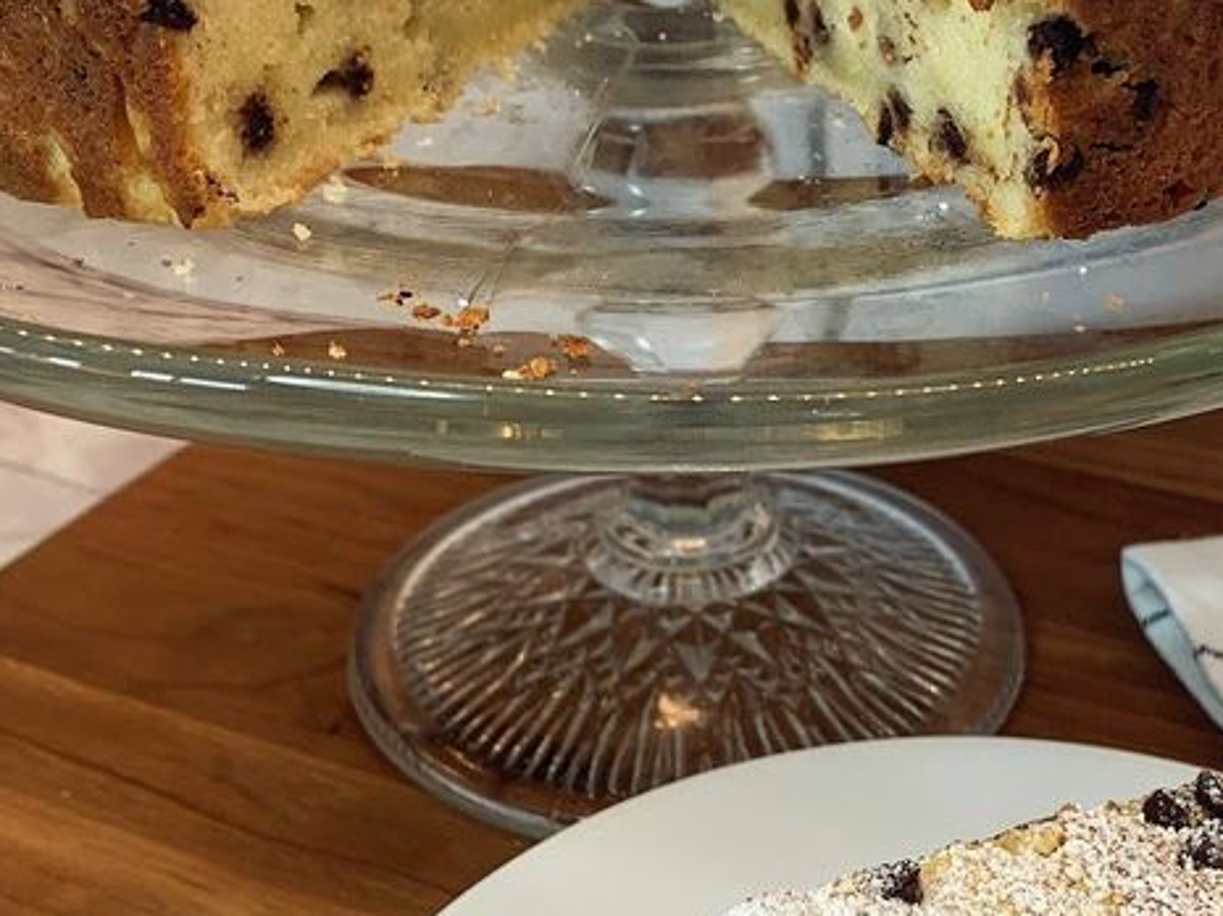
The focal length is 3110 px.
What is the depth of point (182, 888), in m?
0.424
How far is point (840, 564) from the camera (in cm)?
49.3
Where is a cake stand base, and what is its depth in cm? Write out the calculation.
Location: (671, 638)
Edges: (351, 669), (1013, 601)
Size in pixels = √((1013 - 351)² + (669 - 601)²) = 665 px
Physical size ≈ 10.2 cm
Distance from the camera = focal length · physical size / size in pixels = 3110 · 10.2 / 665 = 47.7 cm
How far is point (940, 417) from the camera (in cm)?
34.2
